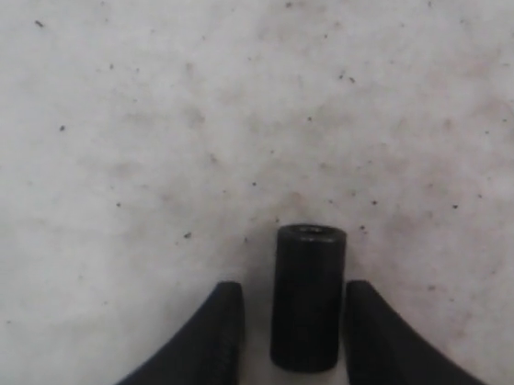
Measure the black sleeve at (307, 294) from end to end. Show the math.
Real span ≈ 3.6 cm
Endpoints: (302, 372), (312, 224)
Apparent span = √((312 − 302)² + (372 − 224)²) = 148 px
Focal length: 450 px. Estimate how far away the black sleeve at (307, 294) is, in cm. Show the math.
Depth = focal length × real span ÷ apparent span = 450 × 3.6 ÷ 148 = 10.9 cm
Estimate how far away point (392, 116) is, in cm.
12.1
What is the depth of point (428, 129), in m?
0.122
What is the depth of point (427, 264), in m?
0.126
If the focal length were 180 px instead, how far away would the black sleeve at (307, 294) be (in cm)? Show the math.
Depth = focal length × real span ÷ apparent span = 180 × 3.6 ÷ 148 = 4.4 cm
